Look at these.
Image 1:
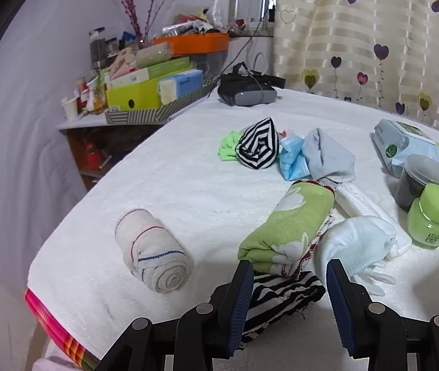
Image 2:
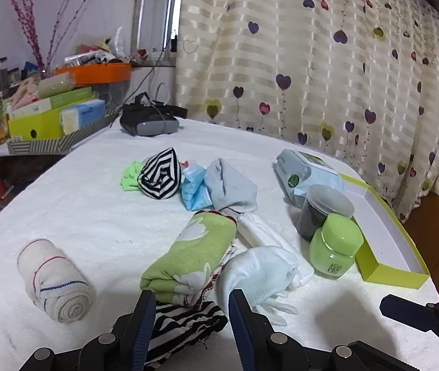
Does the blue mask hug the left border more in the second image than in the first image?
yes
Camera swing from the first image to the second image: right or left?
right
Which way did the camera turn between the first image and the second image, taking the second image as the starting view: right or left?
left
